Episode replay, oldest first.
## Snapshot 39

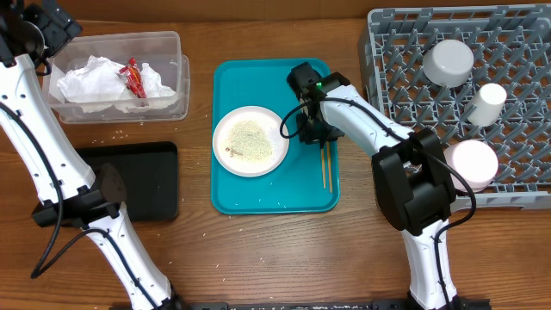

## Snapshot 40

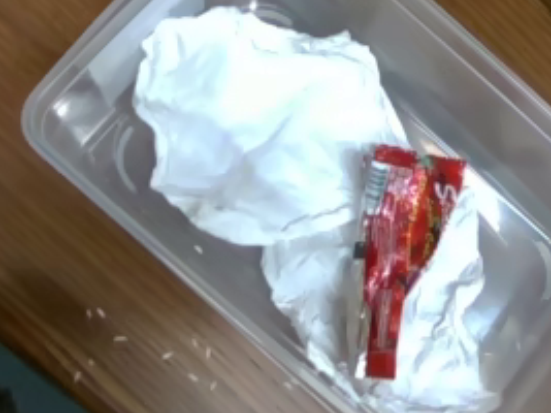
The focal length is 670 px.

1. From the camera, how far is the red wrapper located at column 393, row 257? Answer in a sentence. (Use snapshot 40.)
Looking through the camera, the red wrapper located at column 393, row 257 is about 38.3 cm away.
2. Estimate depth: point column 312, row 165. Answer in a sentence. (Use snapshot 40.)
Measured from the camera, point column 312, row 165 is 40.1 cm away.
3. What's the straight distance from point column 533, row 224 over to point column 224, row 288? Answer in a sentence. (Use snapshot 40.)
Measured point to point, point column 533, row 224 and point column 224, row 288 are 20.7 cm apart.
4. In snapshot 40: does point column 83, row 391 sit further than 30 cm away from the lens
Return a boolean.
True
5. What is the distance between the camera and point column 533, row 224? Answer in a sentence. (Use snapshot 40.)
Point column 533, row 224 sits 43.3 cm from the camera.
